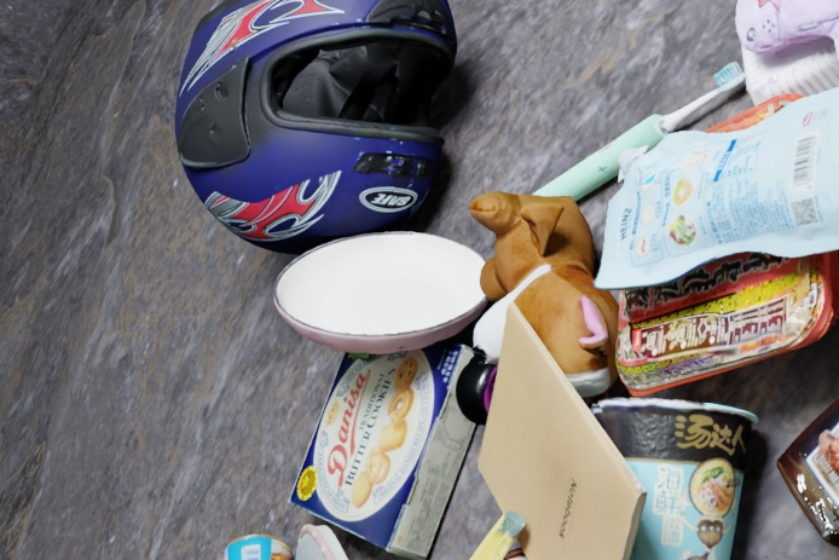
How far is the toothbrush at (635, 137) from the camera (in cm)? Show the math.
Edges: (546, 197), (741, 68)
Physical size across the line of sight ≈ 19.1 cm
Size in the image = √((741 - 546)² + (197 - 68)²) = 234 px
Focal length ≈ 1110 px
Distance = focal length · physical size / size in the image = 1110 · 19.1 / 234 = 90.6 cm
